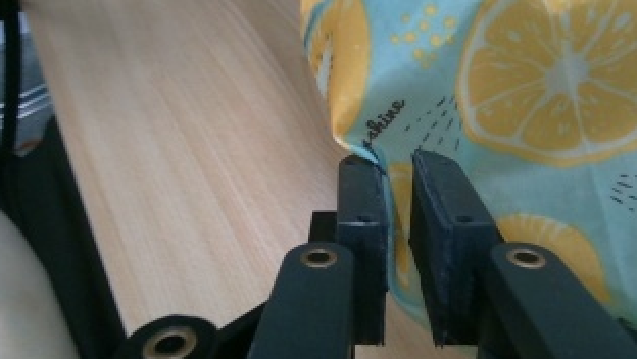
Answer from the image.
### Can you tell me whether the spot at pixel [94, 209] or the spot at pixel [346, 107] is closer to the camera?
spot at pixel [346, 107]

### Can you tell me whether the spot at pixel [33, 306] or the spot at pixel [425, 288] is closer to the camera?
spot at pixel [425, 288]

### Can you tell me whether the spot at pixel [201, 115] or the spot at pixel [94, 21] is closer to the camera?
spot at pixel [201, 115]

### Need depth of the spot at pixel [115, 25] from the camera. Report lengths in cm.
28.6

### Checking: how far is the spot at pixel [115, 25] from the spot at pixel [346, 107] in cm?
23.1

### what's the real distance the spot at pixel [94, 21] to the spot at pixel [33, 306]
Report lengths in cm.
17.4

### The spot at pixel [201, 115] from the spot at pixel [94, 209], distance in cm?
6.6

